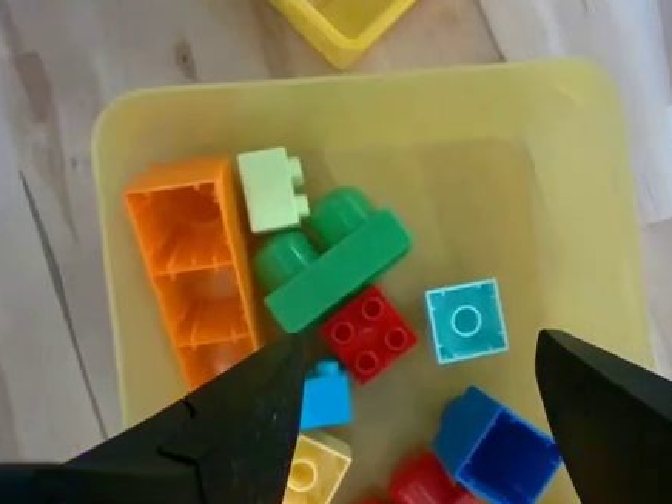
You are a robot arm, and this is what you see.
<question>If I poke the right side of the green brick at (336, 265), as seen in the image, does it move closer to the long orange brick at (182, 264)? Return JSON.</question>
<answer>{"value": "yes"}</answer>
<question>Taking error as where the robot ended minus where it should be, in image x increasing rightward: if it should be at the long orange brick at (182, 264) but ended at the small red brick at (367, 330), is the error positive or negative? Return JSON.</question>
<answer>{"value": "positive"}</answer>
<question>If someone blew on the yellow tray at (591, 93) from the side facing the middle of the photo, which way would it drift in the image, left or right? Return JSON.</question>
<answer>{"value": "right"}</answer>
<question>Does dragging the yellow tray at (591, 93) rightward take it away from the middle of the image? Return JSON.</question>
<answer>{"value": "yes"}</answer>
